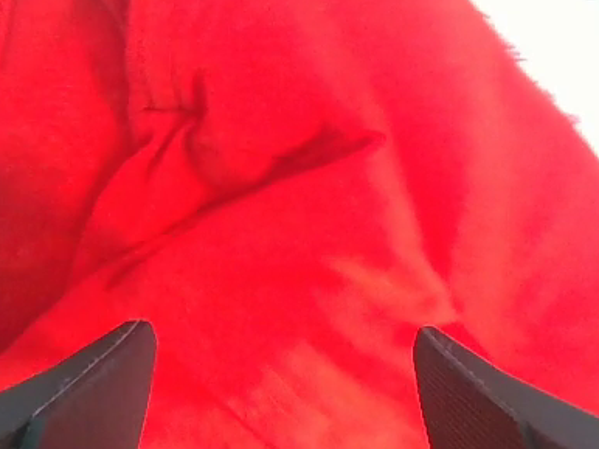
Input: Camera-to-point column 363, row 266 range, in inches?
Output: Roughly 7.2 in from the viewpoint.
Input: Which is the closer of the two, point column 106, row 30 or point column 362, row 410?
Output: point column 106, row 30
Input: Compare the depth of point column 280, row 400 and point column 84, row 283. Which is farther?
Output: Point column 280, row 400 is the more distant one.
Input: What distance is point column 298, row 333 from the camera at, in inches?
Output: Depth: 7.4 in.
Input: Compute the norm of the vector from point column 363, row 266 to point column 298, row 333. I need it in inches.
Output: Somewhere around 1.1 in.
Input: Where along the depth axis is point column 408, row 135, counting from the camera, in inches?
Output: The depth is 6.9 in.
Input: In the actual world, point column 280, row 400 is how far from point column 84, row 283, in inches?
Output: They're about 2.9 in apart.
